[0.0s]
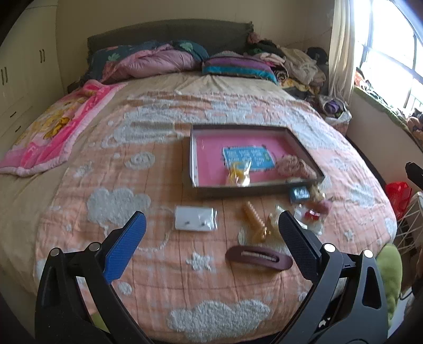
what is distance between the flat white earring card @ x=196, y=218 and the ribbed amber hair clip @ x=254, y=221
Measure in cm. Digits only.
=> 10.0
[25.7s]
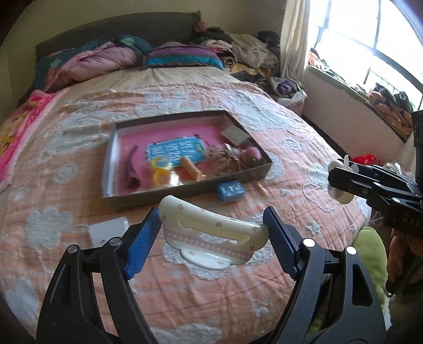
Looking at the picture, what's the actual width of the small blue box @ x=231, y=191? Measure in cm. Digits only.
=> 4.6
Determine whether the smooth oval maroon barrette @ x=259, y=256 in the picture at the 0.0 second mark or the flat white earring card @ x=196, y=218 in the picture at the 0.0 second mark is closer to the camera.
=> smooth oval maroon barrette
